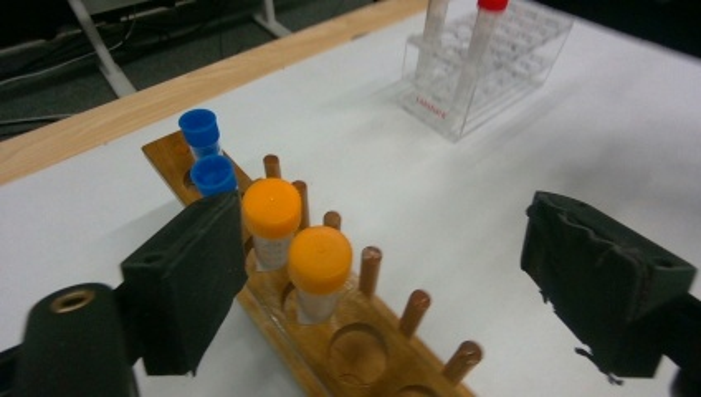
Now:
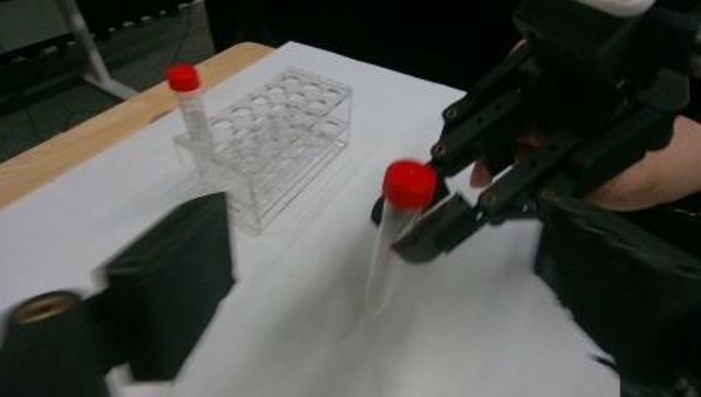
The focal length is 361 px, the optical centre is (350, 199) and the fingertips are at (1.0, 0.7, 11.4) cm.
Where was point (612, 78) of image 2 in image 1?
out of view
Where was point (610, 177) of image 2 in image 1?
out of view
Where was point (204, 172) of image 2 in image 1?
[419, 76]
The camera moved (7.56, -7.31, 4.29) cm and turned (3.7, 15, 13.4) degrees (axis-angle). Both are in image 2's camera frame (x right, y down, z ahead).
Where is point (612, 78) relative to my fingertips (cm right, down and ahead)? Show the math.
Match in image 1: out of view, so can't triangulate
Estimated depth ≈ 13.6 cm
Right of the camera = (x - centre x) * depth / focal length = (612 - 350) * 13.6 / 361 = 9.9 cm
Down from the camera = (y - centre y) * depth / focal length = (78 - 199) * 13.6 / 361 = -4.6 cm
Offset = (right, down, depth) - fingertips = (9.9, -4.6, 13.6) - (1.0, 0.7, 11.4) = (8.9, -5.3, 2.2) cm
Between the fingers? no
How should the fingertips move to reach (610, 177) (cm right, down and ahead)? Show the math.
Match in image 1: out of view, so can't triangulate
Estimated depth ≈ 14.4 cm
Right of the camera = (x - centre x) * depth / focal length = (610 - 350) * 14.4 / 361 = 10.4 cm
Down from the camera = (y - centre y) * depth / focal length = (177 - 199) * 14.4 / 361 = -0.9 cm
Offset = (right, down, depth) - fingertips = (10.4, -0.9, 14.4) - (1.0, 0.7, 11.4) = (9.4, -1.6, 3.0) cm
Between the fingers? no
